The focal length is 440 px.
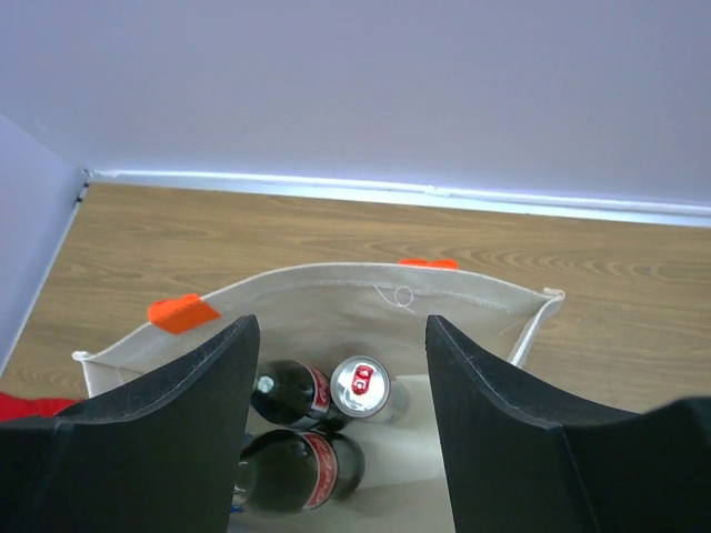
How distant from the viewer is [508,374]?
0.300 ft

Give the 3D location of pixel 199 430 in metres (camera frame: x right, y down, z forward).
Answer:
(-0.035, 0.035, 0.094)

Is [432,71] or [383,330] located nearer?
[383,330]

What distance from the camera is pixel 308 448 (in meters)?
0.33

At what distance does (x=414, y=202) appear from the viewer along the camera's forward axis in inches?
23.15

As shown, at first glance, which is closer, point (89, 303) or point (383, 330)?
point (383, 330)

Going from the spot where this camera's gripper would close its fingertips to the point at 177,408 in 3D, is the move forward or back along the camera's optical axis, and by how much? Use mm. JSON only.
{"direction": "back", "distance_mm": 66}

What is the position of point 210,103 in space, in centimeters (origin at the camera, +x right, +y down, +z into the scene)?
(-18.0, -20.1, 52.8)

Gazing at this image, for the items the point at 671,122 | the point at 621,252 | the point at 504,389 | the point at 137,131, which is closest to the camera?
the point at 504,389

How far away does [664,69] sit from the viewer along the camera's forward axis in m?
0.36

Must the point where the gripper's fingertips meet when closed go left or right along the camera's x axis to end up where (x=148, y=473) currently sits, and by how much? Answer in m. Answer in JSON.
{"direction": "left", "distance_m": 0.029}

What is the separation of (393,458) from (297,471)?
0.19m

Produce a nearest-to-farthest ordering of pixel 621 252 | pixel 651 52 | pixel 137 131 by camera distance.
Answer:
pixel 651 52 < pixel 621 252 < pixel 137 131

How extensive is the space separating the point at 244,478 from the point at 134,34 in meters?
0.45

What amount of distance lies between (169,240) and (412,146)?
1.271 feet

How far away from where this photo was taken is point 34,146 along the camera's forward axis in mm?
696

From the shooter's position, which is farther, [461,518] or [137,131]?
[137,131]

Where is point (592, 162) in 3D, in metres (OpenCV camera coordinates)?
(0.260, -0.118, 0.480)

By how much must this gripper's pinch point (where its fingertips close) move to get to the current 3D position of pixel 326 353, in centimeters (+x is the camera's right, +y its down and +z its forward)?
(-2.7, 6.6, 29.3)

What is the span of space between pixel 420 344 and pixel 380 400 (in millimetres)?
62

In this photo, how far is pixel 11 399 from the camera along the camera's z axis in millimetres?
604

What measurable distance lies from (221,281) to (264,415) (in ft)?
0.99

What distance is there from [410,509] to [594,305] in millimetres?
296

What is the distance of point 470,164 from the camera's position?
1.742 ft

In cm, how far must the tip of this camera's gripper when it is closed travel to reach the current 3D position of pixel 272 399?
20.2

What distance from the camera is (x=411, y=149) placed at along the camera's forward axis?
0.53 m

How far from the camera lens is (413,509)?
0.44m
